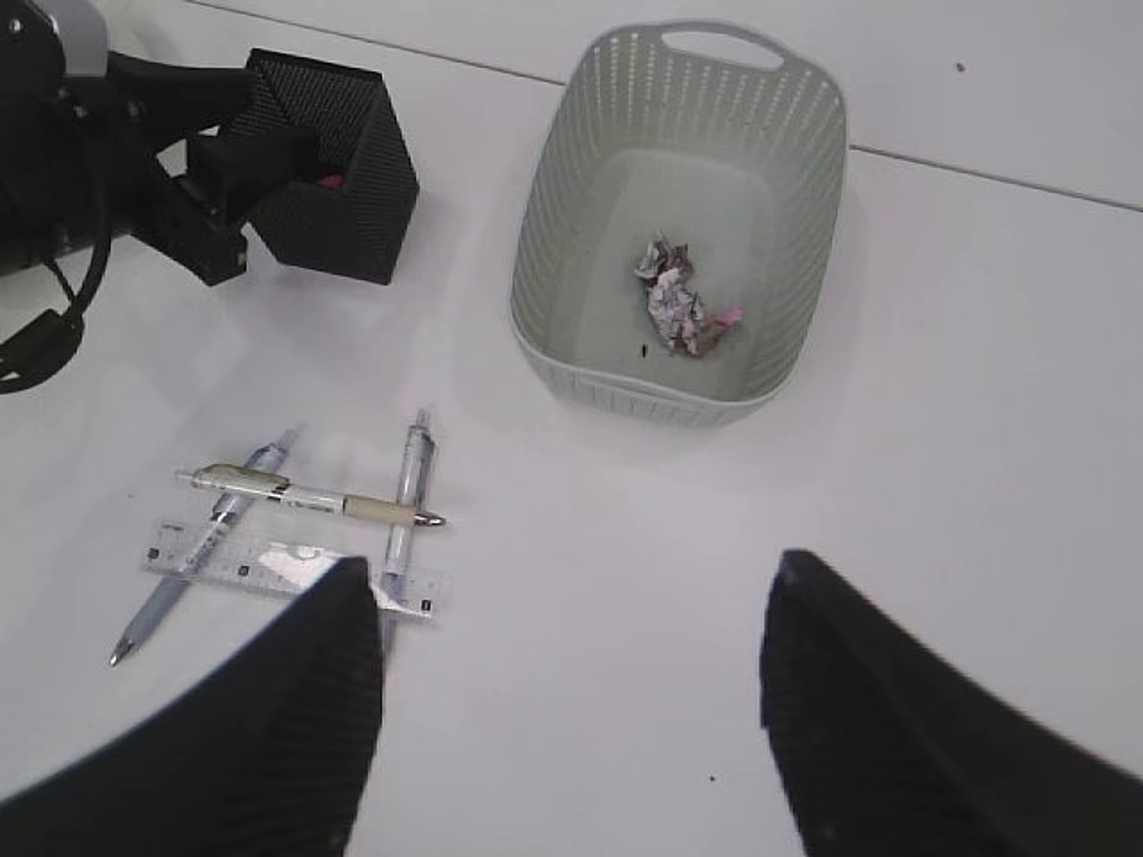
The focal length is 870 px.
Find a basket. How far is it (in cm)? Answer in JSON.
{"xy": [538, 268], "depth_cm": 48.7}
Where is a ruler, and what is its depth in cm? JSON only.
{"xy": [288, 568], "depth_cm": 48.0}
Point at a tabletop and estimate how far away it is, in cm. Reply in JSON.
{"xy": [1001, 411], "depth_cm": 51.1}
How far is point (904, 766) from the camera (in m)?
0.075
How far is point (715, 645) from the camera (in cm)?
47.0
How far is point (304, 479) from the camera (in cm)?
49.9
